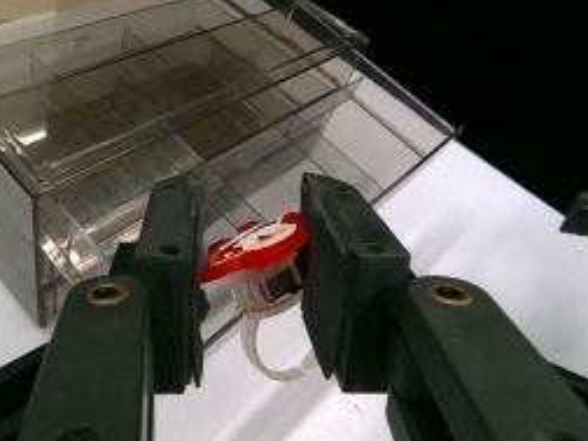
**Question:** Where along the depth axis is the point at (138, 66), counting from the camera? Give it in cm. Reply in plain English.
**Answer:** It's about 23.7 cm away.

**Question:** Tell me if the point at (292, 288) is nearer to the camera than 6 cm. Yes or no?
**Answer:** no

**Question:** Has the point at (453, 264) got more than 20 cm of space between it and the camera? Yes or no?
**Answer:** yes

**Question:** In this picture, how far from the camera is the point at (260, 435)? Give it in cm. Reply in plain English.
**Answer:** I'd estimate 25.0 cm.

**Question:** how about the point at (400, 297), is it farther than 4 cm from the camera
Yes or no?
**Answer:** yes

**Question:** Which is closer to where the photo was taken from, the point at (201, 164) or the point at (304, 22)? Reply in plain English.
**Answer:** Pretty sure it's the point at (201, 164).

